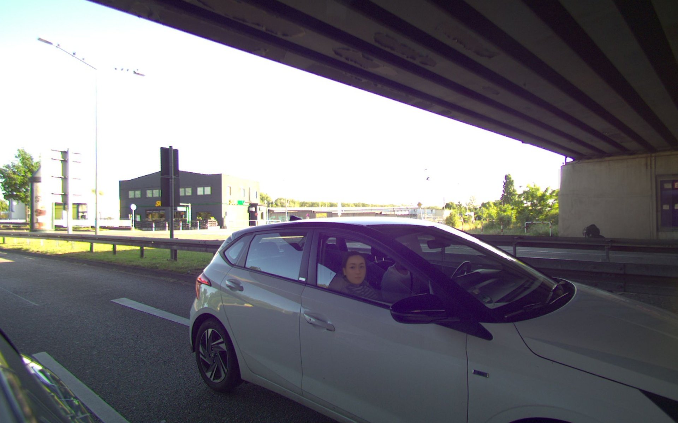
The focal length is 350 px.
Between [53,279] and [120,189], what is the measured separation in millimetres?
50956

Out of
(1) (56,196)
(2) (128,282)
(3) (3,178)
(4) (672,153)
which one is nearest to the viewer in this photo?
(2) (128,282)

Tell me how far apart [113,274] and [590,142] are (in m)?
20.9

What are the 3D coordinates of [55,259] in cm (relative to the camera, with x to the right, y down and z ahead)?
(-1035, 178, 1310)

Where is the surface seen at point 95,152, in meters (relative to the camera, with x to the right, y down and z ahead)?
(-12.97, -3.07, 19.15)

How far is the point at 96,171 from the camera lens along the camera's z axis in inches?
754

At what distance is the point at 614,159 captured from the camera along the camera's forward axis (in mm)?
19895

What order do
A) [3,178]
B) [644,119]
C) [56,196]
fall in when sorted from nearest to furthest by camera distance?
[644,119], [56,196], [3,178]

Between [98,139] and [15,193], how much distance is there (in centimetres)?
3572

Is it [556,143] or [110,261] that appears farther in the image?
[556,143]

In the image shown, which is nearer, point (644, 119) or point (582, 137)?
point (644, 119)

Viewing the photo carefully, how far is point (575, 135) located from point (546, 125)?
1.52m

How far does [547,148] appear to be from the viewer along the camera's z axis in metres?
18.6

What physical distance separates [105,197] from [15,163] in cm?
2410

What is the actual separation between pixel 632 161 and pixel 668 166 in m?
1.48

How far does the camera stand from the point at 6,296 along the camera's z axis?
7.03 meters

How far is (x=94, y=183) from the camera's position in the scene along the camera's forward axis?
1903 cm

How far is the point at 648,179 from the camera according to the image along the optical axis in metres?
18.9

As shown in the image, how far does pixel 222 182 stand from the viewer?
158 feet

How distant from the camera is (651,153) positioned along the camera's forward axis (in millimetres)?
19052

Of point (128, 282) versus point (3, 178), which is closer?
point (128, 282)

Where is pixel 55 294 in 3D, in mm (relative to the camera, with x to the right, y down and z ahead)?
(-5558, 1635, 7034)

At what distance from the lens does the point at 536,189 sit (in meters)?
48.6
